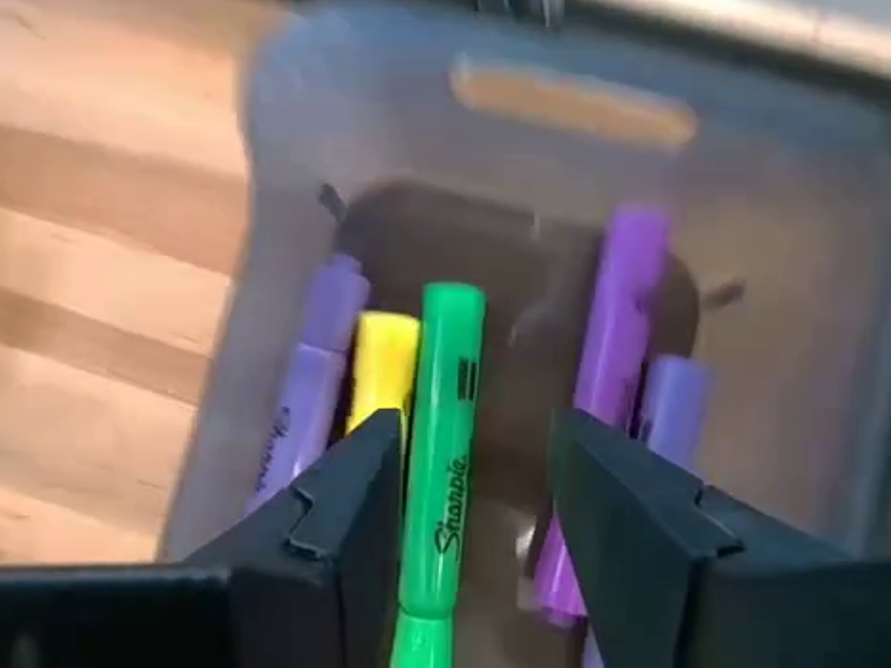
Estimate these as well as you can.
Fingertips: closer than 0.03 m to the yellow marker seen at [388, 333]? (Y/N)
N
